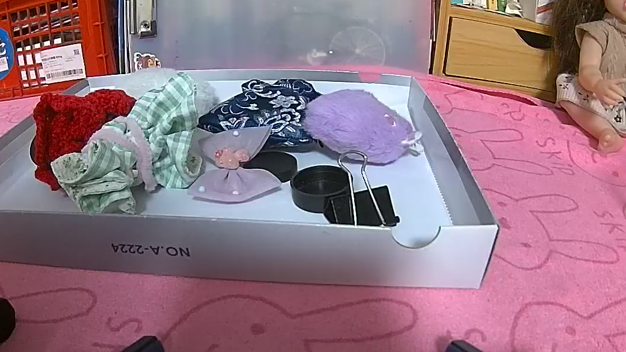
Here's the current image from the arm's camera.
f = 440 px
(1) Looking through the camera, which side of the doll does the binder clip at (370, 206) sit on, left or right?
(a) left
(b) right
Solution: (a)
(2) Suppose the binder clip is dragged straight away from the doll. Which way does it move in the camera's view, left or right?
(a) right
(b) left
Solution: (b)
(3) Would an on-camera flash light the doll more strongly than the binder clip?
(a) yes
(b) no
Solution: (b)
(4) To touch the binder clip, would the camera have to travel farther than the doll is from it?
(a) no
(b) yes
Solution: (a)
